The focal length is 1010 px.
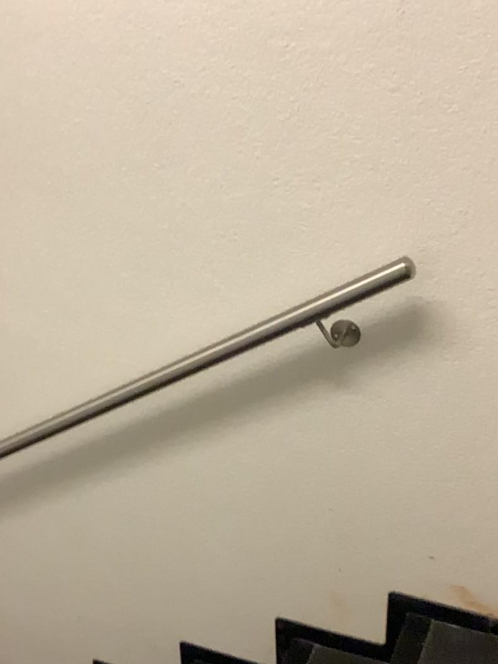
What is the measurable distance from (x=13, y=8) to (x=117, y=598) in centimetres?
146

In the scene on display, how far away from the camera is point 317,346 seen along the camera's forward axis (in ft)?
6.53

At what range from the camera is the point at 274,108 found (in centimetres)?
179

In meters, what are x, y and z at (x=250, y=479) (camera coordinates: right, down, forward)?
(0.00, 0.33, 2.22)

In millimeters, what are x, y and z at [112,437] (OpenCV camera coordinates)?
(-315, 243, 2320)

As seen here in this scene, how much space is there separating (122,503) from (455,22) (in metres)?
1.35

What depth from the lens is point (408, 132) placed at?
1.72 meters

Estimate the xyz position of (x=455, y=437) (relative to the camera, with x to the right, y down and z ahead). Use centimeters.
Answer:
(40, 21, 198)

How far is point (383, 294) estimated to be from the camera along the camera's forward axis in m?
1.86

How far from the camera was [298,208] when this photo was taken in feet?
6.11

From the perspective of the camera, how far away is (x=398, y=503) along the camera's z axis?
6.90 feet

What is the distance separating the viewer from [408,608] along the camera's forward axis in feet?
7.27

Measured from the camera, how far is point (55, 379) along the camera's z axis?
2291mm

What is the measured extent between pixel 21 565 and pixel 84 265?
98cm

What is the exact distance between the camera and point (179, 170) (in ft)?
6.30
